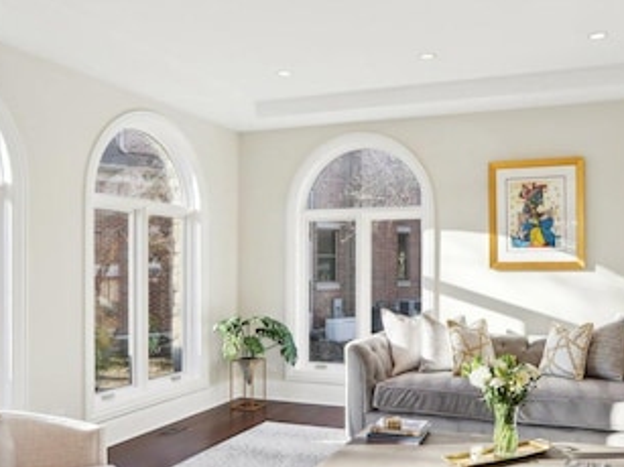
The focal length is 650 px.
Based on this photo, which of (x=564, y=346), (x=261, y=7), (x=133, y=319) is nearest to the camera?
(x=261, y=7)

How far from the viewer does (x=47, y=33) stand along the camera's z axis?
13.3 feet

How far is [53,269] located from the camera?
4467 mm

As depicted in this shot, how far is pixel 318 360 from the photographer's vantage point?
627cm

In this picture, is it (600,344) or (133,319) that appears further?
(133,319)

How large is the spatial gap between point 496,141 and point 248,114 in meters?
2.24

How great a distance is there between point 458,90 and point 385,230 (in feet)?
4.85

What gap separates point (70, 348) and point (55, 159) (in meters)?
1.29

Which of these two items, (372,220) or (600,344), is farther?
(372,220)

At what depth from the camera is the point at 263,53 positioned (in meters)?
4.62

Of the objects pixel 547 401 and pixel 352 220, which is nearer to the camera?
pixel 547 401

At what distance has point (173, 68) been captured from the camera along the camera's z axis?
16.2 ft

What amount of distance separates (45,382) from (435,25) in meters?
3.42

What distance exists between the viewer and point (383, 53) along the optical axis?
15.0 feet

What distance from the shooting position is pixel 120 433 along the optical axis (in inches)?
194

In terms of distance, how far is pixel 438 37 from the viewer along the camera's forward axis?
422 centimetres

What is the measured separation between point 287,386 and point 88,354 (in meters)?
2.12

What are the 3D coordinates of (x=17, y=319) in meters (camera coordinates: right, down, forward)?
(-1.83, 0.54, 4.17)

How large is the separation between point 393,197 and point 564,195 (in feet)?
5.03

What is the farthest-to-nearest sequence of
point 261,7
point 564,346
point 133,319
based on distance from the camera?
point 133,319 → point 564,346 → point 261,7

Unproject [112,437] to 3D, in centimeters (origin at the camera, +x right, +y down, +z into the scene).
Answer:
(-146, 152, 486)

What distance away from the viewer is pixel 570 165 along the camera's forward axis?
5211 mm

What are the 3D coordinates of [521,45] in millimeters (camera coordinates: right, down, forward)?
(1427, -1272, 4315)
